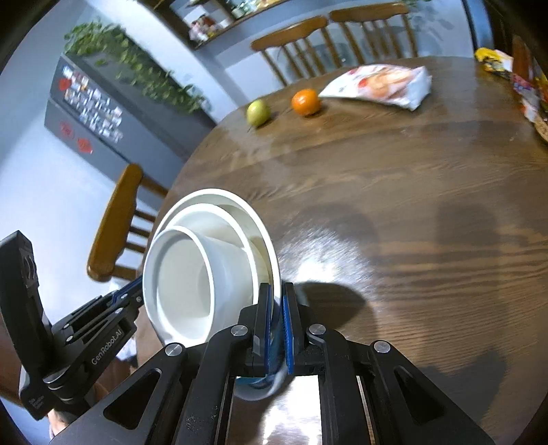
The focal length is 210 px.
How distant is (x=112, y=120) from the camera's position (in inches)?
33.17

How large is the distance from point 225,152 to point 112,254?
1.369 ft

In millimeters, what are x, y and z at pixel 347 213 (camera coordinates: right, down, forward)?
(93, -26, 250)

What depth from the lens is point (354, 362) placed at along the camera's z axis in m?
0.064

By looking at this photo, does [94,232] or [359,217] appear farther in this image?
[94,232]

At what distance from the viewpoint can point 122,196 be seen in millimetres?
553

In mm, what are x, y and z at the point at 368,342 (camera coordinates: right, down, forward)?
(94, 106, 172)

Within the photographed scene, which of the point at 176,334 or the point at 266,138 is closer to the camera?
the point at 176,334

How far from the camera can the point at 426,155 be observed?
219mm

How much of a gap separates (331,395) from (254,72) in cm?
157.1

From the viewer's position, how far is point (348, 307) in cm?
20.0

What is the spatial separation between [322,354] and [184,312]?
123 mm

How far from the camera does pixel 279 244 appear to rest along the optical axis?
0.922 ft

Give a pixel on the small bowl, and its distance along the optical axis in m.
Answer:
[192,284], 0.162 m

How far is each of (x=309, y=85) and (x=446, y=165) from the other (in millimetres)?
431

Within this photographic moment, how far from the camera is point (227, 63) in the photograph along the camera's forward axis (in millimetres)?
1059

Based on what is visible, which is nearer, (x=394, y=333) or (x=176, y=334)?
(x=176, y=334)

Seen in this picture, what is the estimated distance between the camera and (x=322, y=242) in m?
0.250
